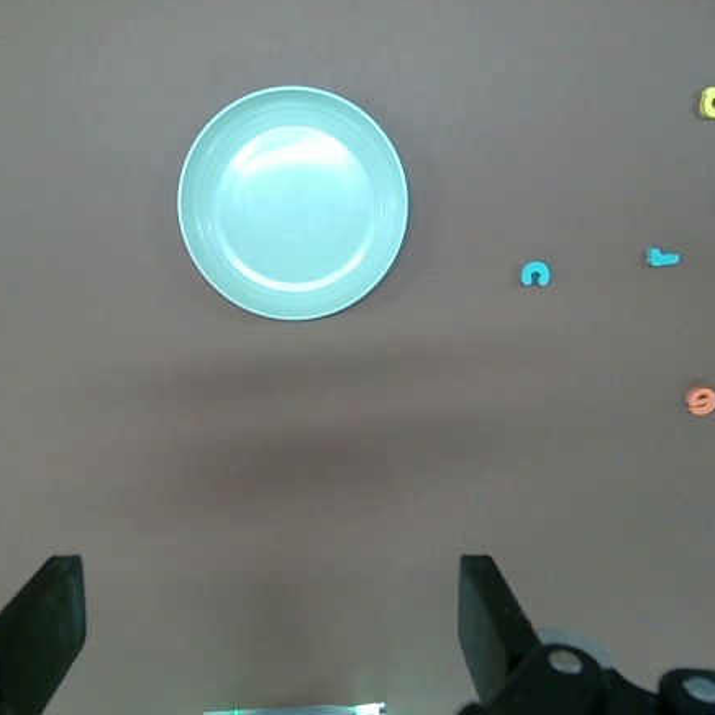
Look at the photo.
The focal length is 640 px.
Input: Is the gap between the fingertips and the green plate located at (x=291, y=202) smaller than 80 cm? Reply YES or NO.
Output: YES
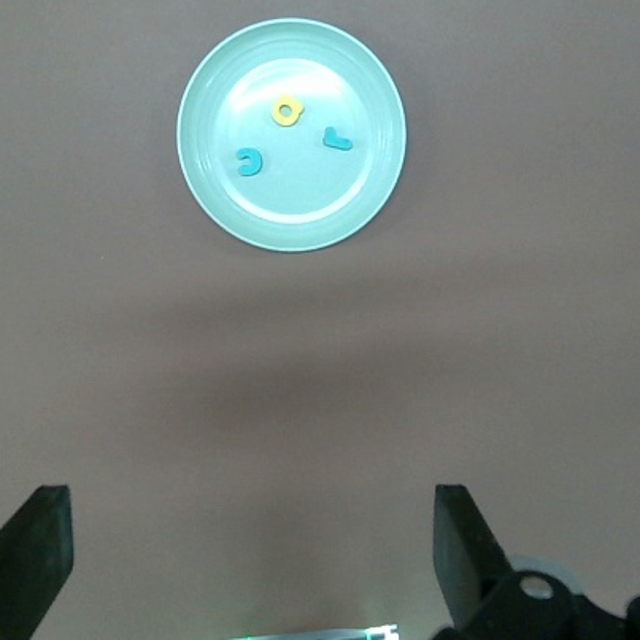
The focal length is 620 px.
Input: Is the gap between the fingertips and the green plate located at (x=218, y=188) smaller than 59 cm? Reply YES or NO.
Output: YES
